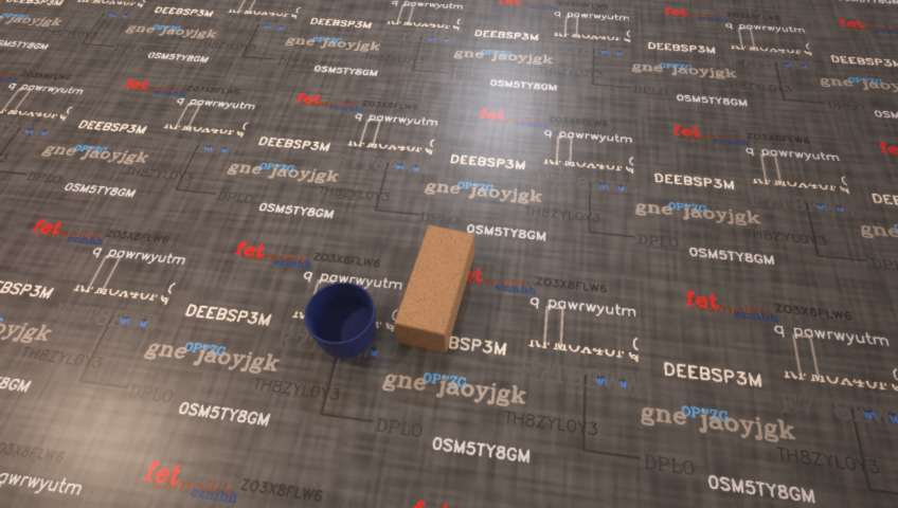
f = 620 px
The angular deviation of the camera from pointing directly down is 34 deg.
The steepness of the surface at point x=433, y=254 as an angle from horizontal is 0 deg.
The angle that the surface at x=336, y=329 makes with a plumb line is 90 deg.
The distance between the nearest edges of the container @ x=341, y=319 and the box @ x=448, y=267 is 1.4 centimetres.
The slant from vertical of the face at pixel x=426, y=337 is 0 deg.
